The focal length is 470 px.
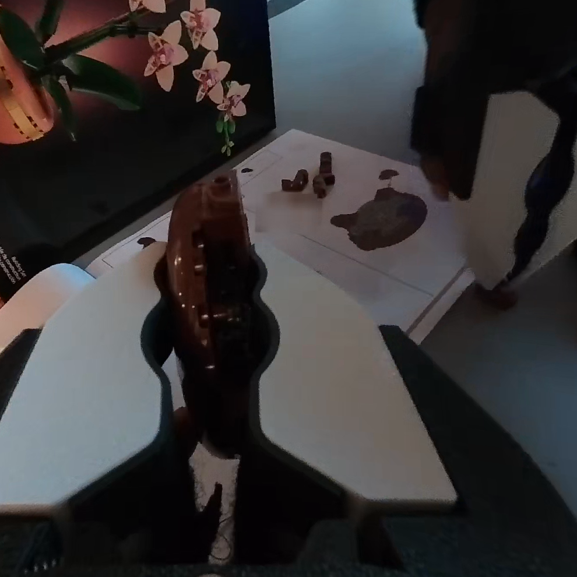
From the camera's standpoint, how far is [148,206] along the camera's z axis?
30.3cm

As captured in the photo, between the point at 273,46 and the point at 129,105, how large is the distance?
0.287 meters

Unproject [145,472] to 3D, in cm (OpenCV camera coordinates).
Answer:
(-2.2, 2.7, 6.7)

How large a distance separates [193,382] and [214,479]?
0.093 metres

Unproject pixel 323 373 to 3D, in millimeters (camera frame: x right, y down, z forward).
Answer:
(5, 15, 86)

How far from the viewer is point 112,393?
0.249 ft

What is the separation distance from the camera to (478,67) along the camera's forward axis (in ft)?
0.559

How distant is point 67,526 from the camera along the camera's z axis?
0.059m

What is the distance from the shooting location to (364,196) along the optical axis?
30.4cm

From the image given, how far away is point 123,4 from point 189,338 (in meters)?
0.211

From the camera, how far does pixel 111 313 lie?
0.093 metres

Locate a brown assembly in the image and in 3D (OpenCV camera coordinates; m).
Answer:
[206, 252], at (-0.021, -0.008, 0.108)

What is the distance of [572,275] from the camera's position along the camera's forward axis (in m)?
0.252

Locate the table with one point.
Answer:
(559,477)

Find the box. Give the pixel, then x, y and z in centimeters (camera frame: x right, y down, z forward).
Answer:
[27, 23], at (-12.1, -12.2, 19.5)

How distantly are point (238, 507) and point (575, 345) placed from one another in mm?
157

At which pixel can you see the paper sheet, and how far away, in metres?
[366, 222], 0.287 metres

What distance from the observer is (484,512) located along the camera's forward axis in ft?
0.223
